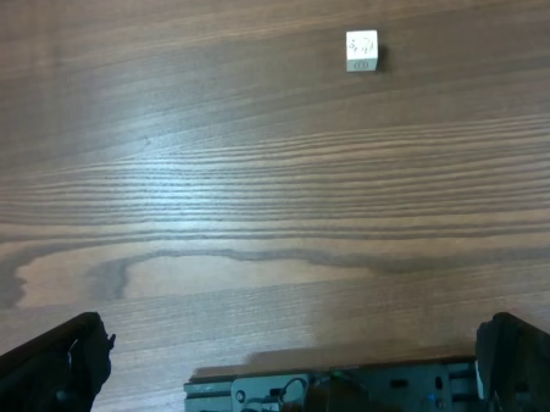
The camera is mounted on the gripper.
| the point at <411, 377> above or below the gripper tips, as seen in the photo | Below |
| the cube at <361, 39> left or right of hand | Right |
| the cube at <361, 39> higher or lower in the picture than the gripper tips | Higher |
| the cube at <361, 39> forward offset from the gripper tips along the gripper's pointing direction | 34.2 centimeters |
